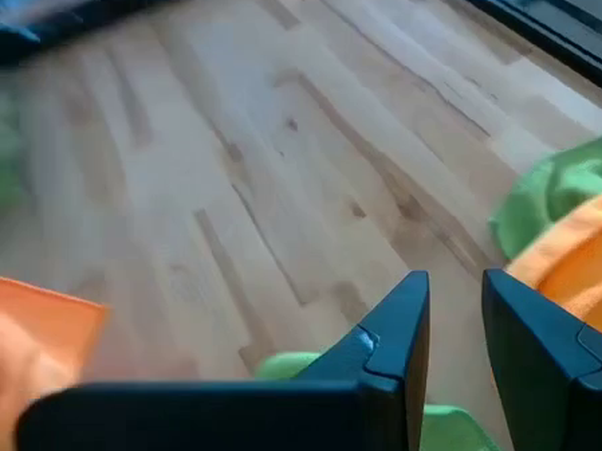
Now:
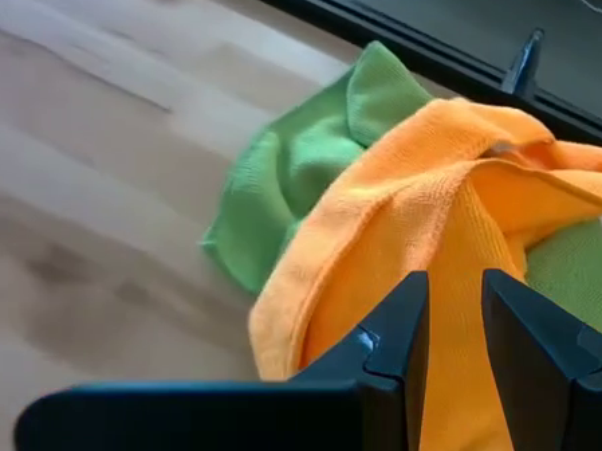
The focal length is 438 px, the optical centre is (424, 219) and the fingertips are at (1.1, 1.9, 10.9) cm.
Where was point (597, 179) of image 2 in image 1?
out of view
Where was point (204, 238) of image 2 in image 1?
[491, 217]
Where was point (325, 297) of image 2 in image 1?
[558, 269]
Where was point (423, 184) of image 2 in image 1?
out of view
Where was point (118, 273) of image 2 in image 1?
[438, 223]
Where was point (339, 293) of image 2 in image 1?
[568, 270]
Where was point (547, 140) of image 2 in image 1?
out of view
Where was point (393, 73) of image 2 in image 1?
out of view
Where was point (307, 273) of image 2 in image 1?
[552, 252]
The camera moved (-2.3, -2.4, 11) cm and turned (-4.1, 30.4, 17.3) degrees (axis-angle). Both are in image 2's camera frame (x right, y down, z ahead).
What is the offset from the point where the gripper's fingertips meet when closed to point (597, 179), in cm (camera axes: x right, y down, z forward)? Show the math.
Match in image 1: out of view, so can't triangulate
Depth by eye ≈ 22.2 cm
Right of the camera = (x − centre x) × depth / focal length = (597 − 424) × 22.2 / 438 = 8.8 cm
Down from the camera = (y − centre y) × depth / focal length = (179 − 219) × 22.2 / 438 = -2.0 cm
From the fingertips = (right, down, depth) − fingertips = (8.8, -2.0, 22.2) − (1.1, 1.9, 10.9) = (7.7, -3.9, 11.3) cm
Between the fingers? no
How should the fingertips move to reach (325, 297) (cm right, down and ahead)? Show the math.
Match in image 1: (558, 269)
Lens distortion: small
With the camera's turn undone = (558, 269) rotated by (4.1, -30.4, -17.3) degrees = (327, 231)
Disparity in y = 231 − 297 = -66 px
Pixels from centre = 231 − 219 = 12 px
Depth = (focal length × move down − pixels from centre × move ahead) / disparity = (438 × (-2.4) − 12 × 11) / (-66) = (-1051.2 − 132) / (-66) = -1183.2 / (-66) = 17.9 cm
Right of the camera = (x − centre x) × depth / focal length = (325 − 424) × 17.9 / 438 = -4.0 cm
Down from the camera = (y − centre y) × depth / focal length = (297 − 219) × 17.9 / 438 = 3.2 cm
From the fingertips = (right, down, depth) − fingertips = (-4.0, 3.2, 17.9) − (1.1, 1.9, 10.9) = (-5.1, 1.3, 7.0) cm
Between the fingers? no
